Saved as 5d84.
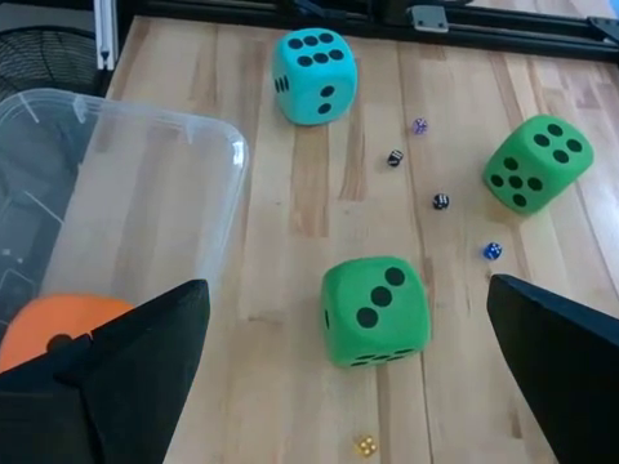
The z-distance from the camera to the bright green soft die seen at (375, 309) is 33.3 centimetres.
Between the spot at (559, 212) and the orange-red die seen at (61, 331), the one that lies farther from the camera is the spot at (559, 212).
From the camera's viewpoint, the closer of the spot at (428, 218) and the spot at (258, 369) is the spot at (258, 369).
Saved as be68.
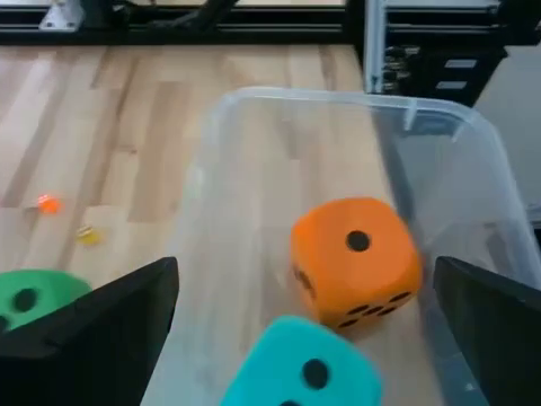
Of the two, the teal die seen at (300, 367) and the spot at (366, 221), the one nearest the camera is the teal die seen at (300, 367).
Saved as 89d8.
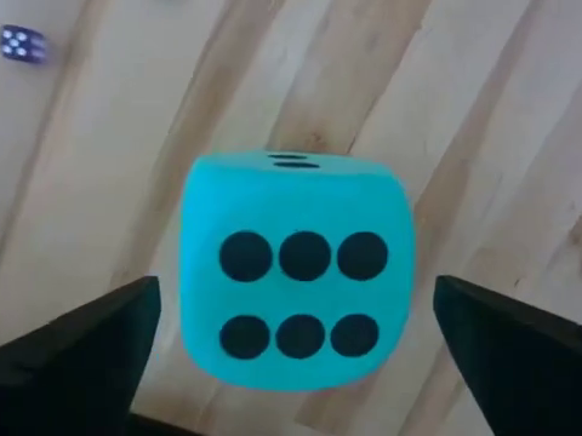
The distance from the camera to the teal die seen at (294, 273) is 12.7 centimetres.
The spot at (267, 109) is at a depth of 19.0 centimetres.
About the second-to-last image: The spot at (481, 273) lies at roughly 9.1 centimetres from the camera.
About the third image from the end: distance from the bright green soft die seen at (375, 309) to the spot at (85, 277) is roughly 27.7 centimetres
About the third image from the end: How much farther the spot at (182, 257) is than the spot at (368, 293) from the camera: 8.5 centimetres.
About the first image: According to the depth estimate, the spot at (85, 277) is 40.6 centimetres from the camera.
